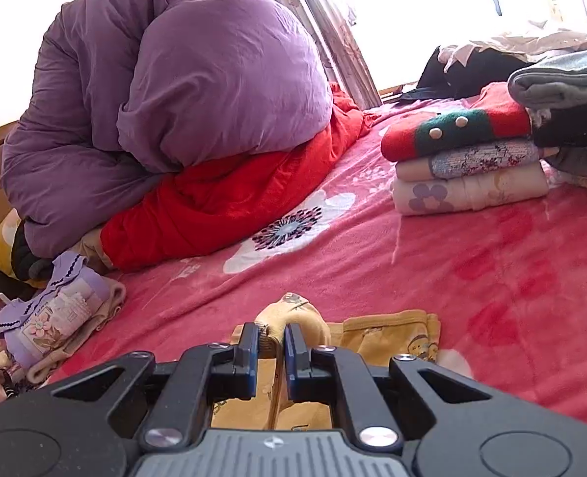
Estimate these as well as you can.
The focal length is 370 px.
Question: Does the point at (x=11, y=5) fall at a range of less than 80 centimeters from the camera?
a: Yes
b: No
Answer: b

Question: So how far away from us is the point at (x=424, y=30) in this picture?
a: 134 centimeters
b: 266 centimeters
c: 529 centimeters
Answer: b

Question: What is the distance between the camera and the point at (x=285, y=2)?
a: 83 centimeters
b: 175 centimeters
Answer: b

